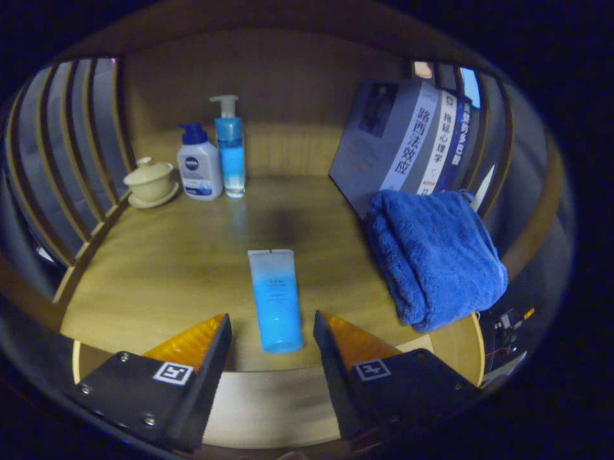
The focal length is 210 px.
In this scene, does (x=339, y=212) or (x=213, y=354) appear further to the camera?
(x=339, y=212)

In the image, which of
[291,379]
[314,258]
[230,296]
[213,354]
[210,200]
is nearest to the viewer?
[213,354]

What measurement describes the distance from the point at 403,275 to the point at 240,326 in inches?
6.36

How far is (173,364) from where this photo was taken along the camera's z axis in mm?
55

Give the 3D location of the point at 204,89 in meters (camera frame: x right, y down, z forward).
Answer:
(-0.154, -0.276, 0.241)

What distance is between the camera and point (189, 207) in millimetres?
290

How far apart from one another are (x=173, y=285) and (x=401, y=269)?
0.768 feet

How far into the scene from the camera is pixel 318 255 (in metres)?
0.245

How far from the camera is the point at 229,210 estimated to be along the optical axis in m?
0.295

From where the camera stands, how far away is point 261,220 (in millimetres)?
286

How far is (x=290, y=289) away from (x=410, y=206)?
0.170m

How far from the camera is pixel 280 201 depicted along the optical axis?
32.9 cm

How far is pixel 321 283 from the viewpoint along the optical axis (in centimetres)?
21.2

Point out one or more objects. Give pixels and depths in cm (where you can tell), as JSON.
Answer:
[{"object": "white pump bottle", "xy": [198, 164], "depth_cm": 26.1}, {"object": "wooden countertop", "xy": [167, 256], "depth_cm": 20.8}, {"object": "tall clear blue pump bottle", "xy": [230, 146]}, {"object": "saucer", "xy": [155, 203], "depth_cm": 26.8}, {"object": "folded blue towel", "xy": [435, 259], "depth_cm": 17.2}]

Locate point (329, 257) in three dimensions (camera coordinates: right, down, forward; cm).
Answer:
(2.7, 3.7, 24.5)

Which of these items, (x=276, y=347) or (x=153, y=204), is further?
(x=153, y=204)

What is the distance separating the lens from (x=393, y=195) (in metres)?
0.232

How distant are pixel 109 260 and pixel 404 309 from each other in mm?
356
